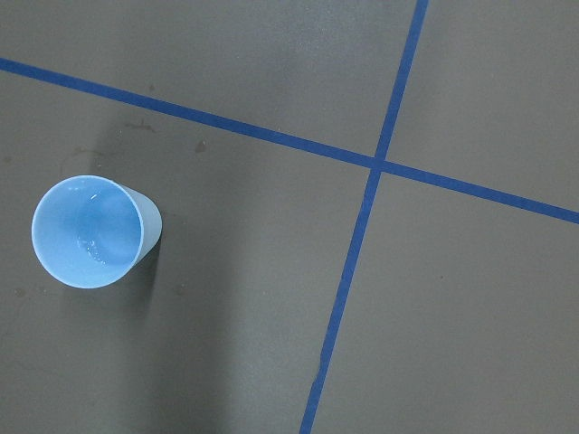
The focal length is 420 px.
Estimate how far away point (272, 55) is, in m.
0.36
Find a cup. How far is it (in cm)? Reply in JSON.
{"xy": [95, 226], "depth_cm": 35.7}
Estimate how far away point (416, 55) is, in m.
0.37
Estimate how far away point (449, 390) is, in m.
0.38
